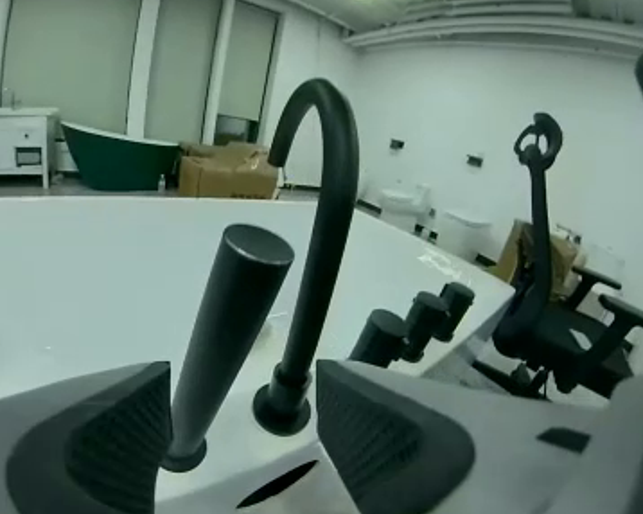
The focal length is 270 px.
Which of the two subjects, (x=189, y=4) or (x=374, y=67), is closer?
(x=189, y=4)

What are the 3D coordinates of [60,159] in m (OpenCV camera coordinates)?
(-2.827, -1.067, 1.985)

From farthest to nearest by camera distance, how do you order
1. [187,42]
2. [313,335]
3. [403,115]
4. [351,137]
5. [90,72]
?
[403,115] → [187,42] → [90,72] → [313,335] → [351,137]

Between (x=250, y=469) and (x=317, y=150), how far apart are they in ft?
15.16

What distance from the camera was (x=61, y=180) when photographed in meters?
1.99

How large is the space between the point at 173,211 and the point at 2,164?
266.3cm

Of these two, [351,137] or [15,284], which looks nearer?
[351,137]

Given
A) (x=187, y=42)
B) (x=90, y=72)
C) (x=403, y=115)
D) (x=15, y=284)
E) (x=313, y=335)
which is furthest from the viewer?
(x=403, y=115)

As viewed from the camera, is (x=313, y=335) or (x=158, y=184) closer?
(x=313, y=335)

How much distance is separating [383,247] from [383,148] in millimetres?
3483

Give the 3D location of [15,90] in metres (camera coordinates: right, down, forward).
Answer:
(-3.163, -1.784, 1.392)

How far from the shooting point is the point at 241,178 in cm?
216.5

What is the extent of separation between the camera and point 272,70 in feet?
10.88

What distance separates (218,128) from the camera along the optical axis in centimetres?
324.8

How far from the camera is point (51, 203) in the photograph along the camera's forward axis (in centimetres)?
47.3

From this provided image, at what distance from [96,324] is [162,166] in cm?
244.5

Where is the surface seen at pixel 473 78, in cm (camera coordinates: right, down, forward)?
(200.8, -212.9, 293.3)

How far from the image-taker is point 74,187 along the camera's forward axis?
1.95 meters

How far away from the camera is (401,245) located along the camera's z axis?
1.00m

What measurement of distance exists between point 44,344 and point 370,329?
0.75m

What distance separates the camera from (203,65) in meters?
2.75

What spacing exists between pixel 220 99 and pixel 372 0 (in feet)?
8.38

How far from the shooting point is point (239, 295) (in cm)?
9.2
